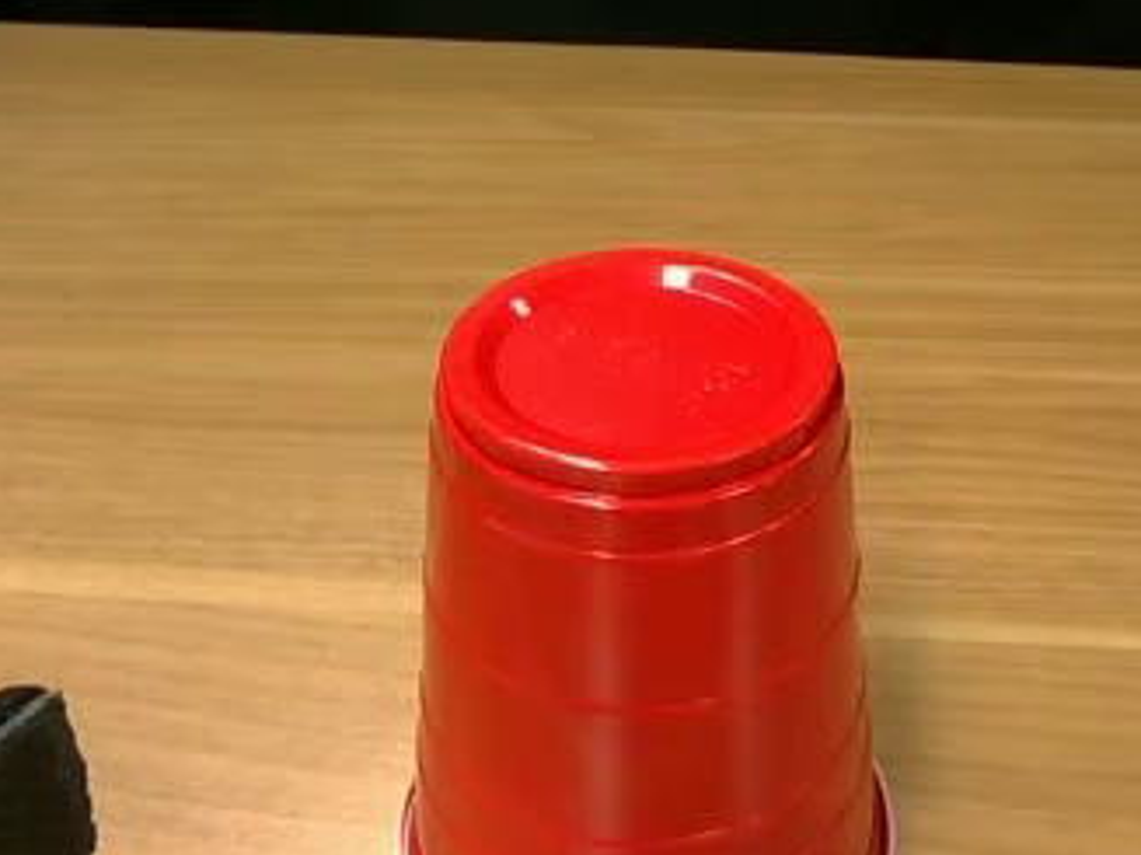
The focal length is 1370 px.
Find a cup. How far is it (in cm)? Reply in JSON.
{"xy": [647, 814], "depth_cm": 20.4}
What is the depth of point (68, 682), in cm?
29.5
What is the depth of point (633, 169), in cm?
51.5
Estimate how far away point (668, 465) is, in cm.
18.3
